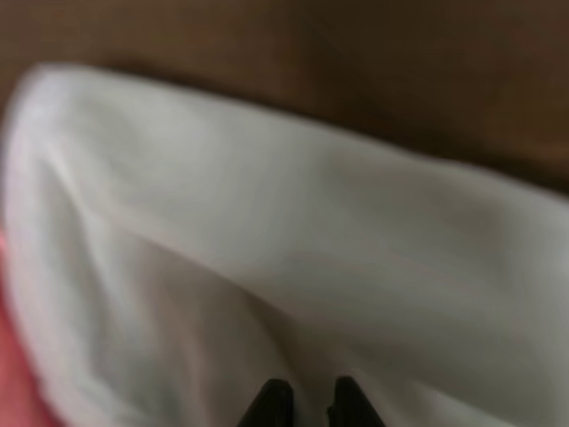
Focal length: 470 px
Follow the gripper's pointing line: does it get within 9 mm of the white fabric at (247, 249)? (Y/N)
N
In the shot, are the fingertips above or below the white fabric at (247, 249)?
below
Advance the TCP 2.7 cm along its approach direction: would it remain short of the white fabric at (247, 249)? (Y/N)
Y
